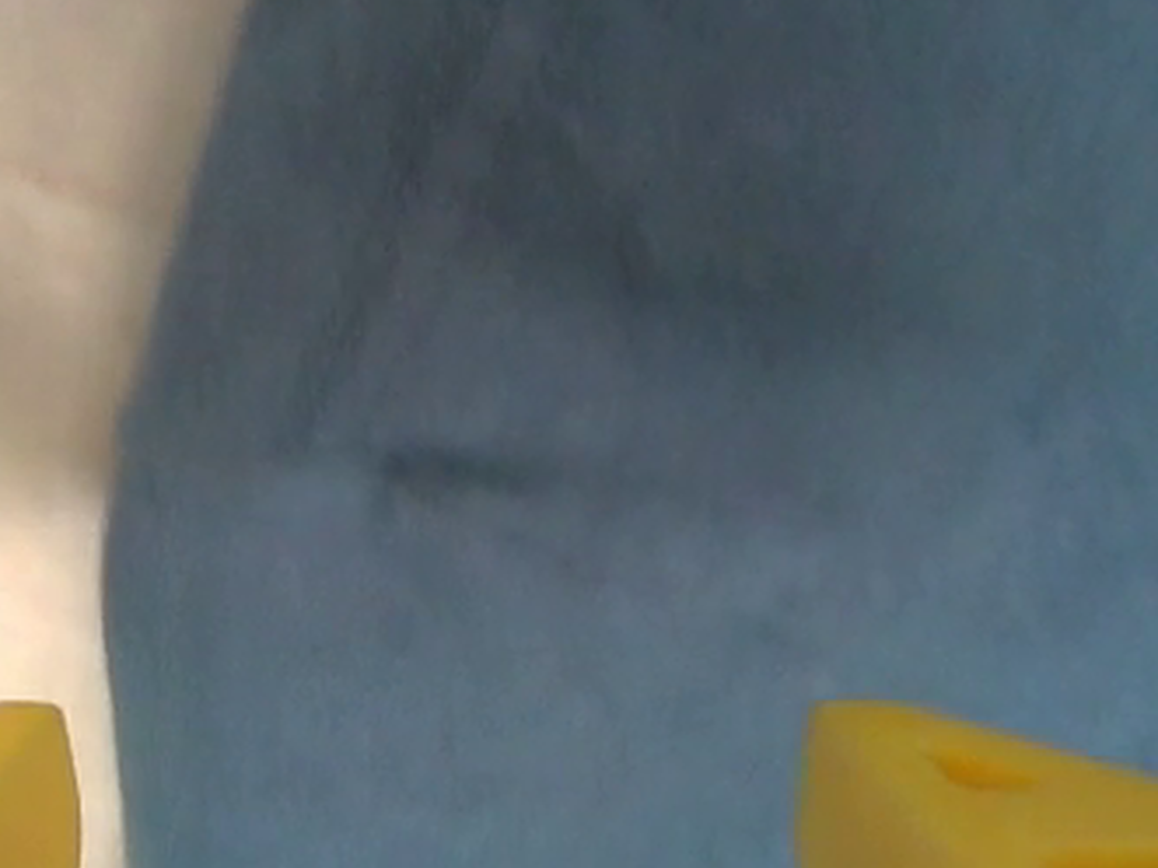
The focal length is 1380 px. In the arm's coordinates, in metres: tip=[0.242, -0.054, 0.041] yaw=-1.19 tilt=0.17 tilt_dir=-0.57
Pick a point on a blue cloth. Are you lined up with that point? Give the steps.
Blue cloth: at (883, 183)
Spot straight below the gripper: (391, 561)
Offset right in the picture ~ 0.040 m
Offset up in the picture ~ 0.032 m
Picture right, in the arm's axes = (cos(yaw), sin(yaw)) = (cos(-1.19), sin(-1.19)) = (0.372, -0.928)
Picture up, in the arm's axes = (-sin(yaw), cos(yaw)) = (0.928, 0.372)
Move = offset right * picture right + offset up * picture up = 0.040 * (0.372, -0.928) + 0.032 * (0.928, 0.372) = (0.045, -0.025) m
Goal = tip + move = (0.242, -0.054) + (0.045, -0.025) = (0.287, -0.079) m
Length of the move = sqrt(0.045**2 + (-0.025)**2) = 0.051 m
Lined up (within 0.02 m)? 0.051 >= 0.02, so no
